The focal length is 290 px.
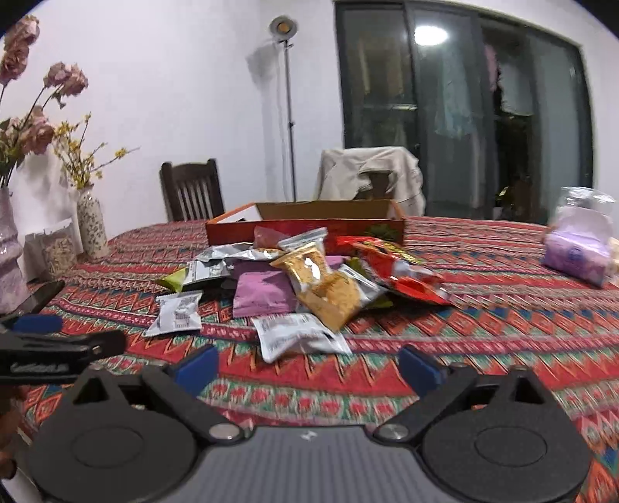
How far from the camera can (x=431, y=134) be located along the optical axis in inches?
85.77

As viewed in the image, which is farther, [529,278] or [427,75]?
[427,75]

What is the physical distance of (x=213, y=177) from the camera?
131.3 cm

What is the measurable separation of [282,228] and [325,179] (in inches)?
42.21

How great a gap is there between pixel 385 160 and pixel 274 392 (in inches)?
53.81

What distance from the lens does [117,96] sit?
2.221 feet

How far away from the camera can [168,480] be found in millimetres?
37

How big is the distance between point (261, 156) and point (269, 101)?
0.456 m

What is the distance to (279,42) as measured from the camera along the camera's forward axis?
143.2 centimetres

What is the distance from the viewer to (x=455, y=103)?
202.0cm

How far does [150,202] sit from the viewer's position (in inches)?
37.57

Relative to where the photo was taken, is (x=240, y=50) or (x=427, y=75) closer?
(x=240, y=50)

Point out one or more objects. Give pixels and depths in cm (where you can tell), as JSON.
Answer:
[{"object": "open cardboard box", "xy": [306, 228]}, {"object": "table", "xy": [484, 310], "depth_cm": 28.7}, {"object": "tissue pack", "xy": [577, 254]}, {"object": "phone", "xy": [41, 296]}, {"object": "jacket", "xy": [346, 169], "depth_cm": 137.9}]

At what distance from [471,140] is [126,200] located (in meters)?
2.687

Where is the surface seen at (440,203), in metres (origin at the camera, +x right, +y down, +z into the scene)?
(1.181, -0.689, 2.360)

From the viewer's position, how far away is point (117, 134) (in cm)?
72.7

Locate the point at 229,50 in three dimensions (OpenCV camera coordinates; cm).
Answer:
(-50.6, -144.0, 132.8)

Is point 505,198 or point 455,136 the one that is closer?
point 455,136
